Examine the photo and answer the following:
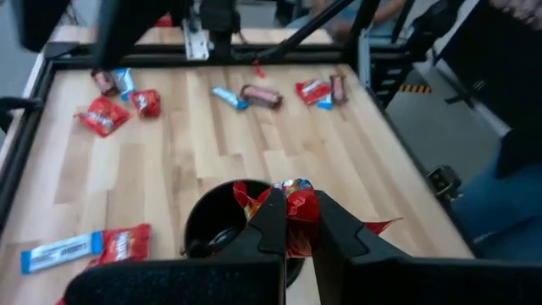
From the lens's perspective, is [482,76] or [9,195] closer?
[9,195]

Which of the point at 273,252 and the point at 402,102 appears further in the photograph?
the point at 402,102

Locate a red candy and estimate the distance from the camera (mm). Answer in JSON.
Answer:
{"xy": [292, 213], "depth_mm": 93}

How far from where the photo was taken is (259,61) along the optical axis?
0.715m

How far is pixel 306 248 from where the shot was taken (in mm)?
99

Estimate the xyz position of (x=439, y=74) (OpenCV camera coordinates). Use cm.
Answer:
(153.1, -74.9, 251.3)

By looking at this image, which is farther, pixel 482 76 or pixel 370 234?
pixel 482 76

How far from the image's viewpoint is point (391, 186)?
54.6 cm

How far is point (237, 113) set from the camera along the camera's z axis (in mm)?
602

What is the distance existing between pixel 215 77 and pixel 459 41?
256.2cm

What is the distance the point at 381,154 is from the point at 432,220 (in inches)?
6.41

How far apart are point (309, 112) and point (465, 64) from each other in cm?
241.3

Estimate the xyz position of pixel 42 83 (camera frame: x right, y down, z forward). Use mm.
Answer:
(-467, -145, 549)

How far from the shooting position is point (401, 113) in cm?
206.7

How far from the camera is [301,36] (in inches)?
27.13

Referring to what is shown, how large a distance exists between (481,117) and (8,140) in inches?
109.25

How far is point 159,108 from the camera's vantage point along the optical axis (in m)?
0.575

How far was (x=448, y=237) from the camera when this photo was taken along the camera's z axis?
19.49 inches
